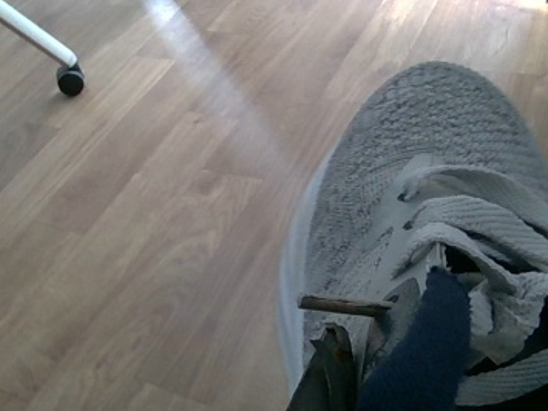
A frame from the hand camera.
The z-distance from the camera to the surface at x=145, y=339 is 77.7 cm.
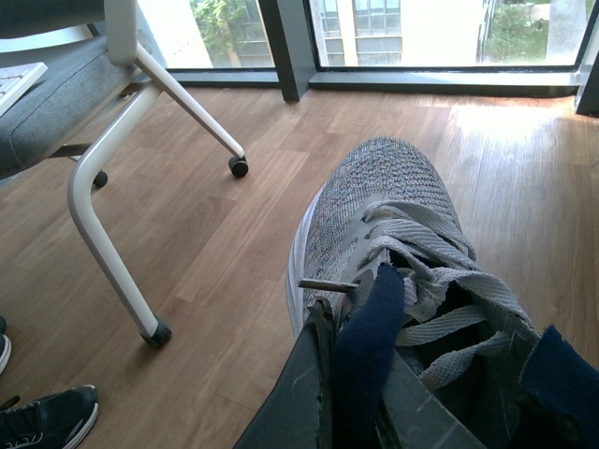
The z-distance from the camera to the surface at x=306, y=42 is 125.8 cm.
